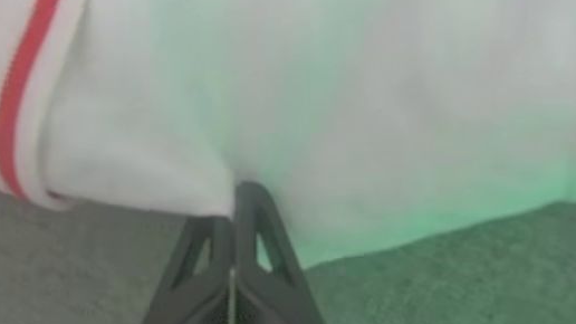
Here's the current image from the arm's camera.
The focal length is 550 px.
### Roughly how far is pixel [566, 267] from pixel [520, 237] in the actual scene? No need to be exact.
10 millimetres

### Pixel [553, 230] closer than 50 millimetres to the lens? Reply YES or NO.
NO

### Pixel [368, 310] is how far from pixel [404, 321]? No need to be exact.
7 millimetres

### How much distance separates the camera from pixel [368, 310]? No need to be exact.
120 millimetres

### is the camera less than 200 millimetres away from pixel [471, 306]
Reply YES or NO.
YES

